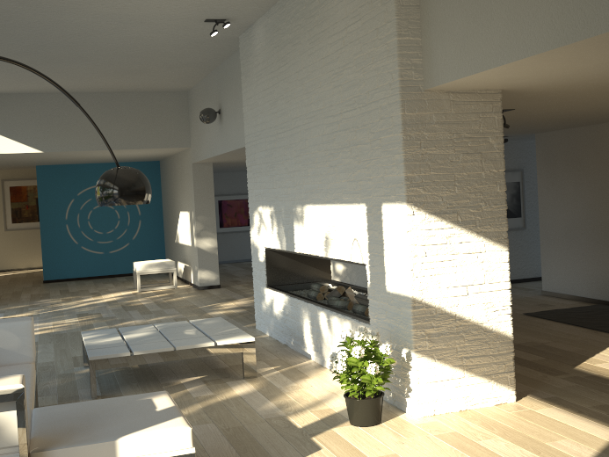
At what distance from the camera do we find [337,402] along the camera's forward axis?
5.13m

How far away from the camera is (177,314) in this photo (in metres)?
9.58

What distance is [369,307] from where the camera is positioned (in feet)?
17.2

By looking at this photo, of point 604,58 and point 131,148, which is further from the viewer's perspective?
point 131,148

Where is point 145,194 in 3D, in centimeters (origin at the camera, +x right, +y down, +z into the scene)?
(-80, -17, 393)

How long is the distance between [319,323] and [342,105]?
71.2 inches

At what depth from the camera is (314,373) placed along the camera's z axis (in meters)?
5.97

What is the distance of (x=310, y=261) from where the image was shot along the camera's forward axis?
7.84m

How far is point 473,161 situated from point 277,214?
2.76 meters

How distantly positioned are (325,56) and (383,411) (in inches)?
101

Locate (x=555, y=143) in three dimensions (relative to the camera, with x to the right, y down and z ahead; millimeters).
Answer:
(2913, -983, 8997)

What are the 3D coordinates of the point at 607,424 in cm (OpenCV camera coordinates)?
(169, 109, 434)

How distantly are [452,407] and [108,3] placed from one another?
4265mm

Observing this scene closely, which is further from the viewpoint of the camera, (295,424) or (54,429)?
(295,424)

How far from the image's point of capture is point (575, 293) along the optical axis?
886 cm

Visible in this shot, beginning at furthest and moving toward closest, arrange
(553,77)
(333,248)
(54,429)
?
(333,248) > (553,77) > (54,429)

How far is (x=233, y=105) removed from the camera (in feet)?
30.1

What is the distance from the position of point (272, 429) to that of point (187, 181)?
821 centimetres

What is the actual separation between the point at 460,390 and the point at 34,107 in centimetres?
852

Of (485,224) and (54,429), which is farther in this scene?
(485,224)

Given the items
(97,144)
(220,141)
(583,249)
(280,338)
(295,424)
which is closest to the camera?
(295,424)

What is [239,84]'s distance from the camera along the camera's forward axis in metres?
8.84

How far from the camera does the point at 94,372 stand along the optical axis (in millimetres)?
5583
